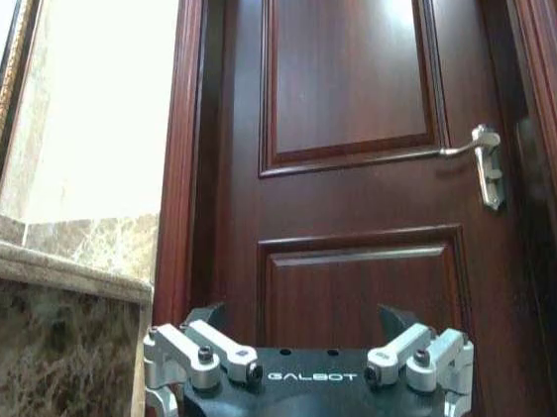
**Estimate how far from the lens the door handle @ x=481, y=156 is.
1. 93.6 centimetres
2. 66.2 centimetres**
2

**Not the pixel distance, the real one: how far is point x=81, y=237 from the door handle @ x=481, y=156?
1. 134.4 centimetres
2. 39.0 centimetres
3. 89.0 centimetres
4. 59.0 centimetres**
3

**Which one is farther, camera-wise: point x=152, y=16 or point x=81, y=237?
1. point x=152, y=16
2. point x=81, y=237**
1

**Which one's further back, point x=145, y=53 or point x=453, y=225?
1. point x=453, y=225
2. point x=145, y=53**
2

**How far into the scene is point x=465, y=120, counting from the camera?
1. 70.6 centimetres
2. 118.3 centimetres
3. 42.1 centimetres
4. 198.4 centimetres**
1

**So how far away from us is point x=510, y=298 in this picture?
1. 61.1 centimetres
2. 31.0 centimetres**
1

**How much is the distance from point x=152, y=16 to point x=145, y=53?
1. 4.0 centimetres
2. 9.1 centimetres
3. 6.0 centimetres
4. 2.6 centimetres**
2

